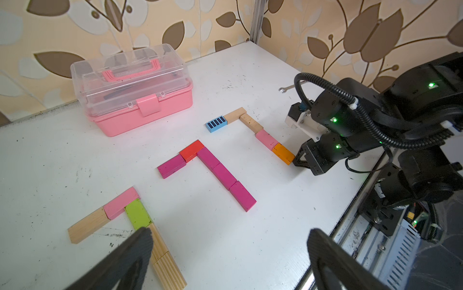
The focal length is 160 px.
side shift to align with the red corner block @ (192, 150): 0.10m left.
TCP to the red corner block @ (192, 150) along tool axis: 0.29m.
